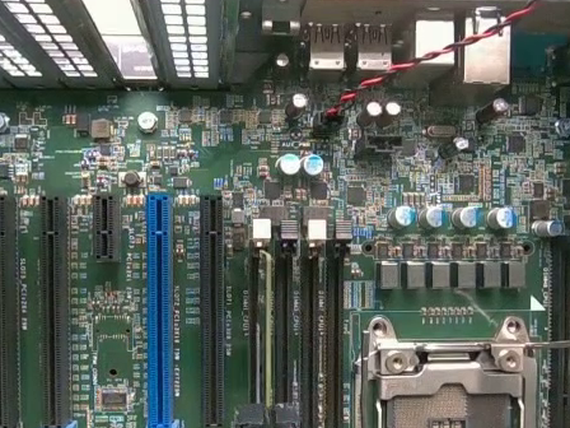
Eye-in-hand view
[request] Looking at this photo, what's the depth of the point at column 550, row 181? No need to be exact. Use a full sentence.
[reply] The point at column 550, row 181 appears at a camera distance of 22 cm.
[request] Distance of the point at column 295, row 89 from the lens? No need to be exact. Use a full sentence.
[reply] Along the camera's viewing axis, the point at column 295, row 89 is 21 cm out.
[request] How far away from the viewer does the point at column 452, row 134 sit? No need to be exact. Use a full sentence.
[reply] The point at column 452, row 134 appears at a camera distance of 21 cm.
[request] Let me know the depth of the point at column 550, row 167. No need to be exact. Use a full sentence.
[reply] The distance between the camera and the point at column 550, row 167 comes out to 22 cm.
[request] depth from camera for the point at column 60, row 121
No need to be exact. Use a full sentence.
[reply] The distance from the camera to the point at column 60, row 121 is 19 cm.
[request] Please tell me the depth of the point at column 293, row 212 as seen from the camera. No need to be exact. Use a full sentence.
[reply] The estimated depth of the point at column 293, row 212 from the camera is 20 cm.
[request] Find the real distance, not the image one, between the point at column 60, row 121 and the point at column 550, row 181. No need to be exact. Use a full sentence.
[reply] The segment joining the point at column 60, row 121 and the point at column 550, row 181 has a length of 20 cm.
